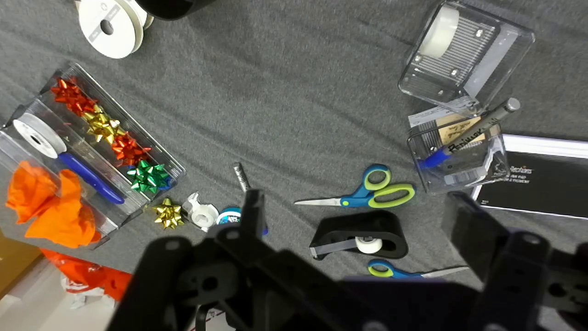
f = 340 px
the spot at pixel 44,236 depth from viewpoint ... 58.7 cm
measured distance the spot at pixel 17,111 to the spot at pixel 48,65 ... 9.4 cm
far object the spot at pixel 48,65 vs the spot at pixel 561,273 ... the spot at pixel 48,65
closer: the spot at pixel 286,303 or the spot at pixel 412,260 ... the spot at pixel 286,303
